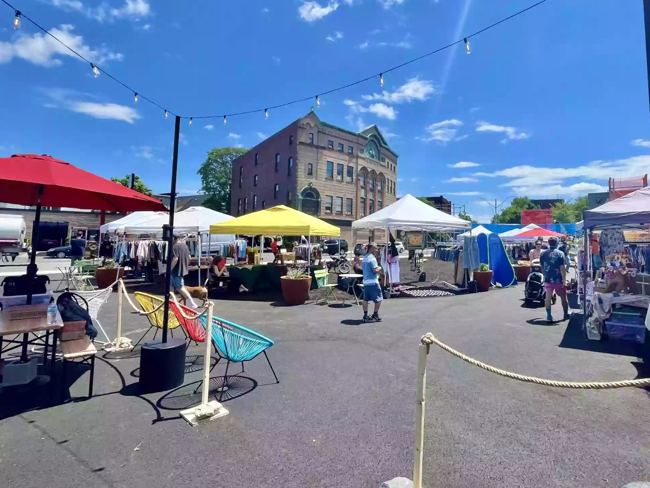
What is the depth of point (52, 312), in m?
4.621
